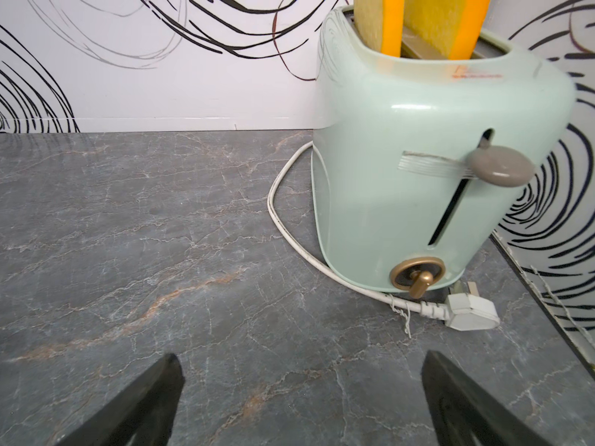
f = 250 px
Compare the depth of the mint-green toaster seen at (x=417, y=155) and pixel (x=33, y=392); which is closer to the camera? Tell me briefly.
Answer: The mint-green toaster seen at (x=417, y=155), it seems.
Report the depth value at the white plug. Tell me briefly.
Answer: Maybe 0.18 m.
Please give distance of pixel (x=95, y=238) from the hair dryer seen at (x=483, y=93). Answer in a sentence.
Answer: I can't see the hair dryer here.
